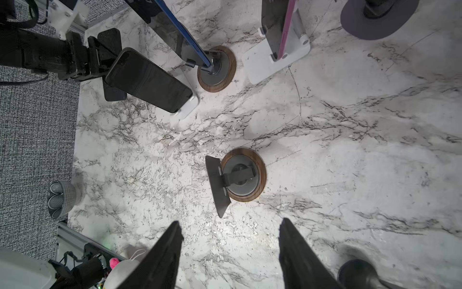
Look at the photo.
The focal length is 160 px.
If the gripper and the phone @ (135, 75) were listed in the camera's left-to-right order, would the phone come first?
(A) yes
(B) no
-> A
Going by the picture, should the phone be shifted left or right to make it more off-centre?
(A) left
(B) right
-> A
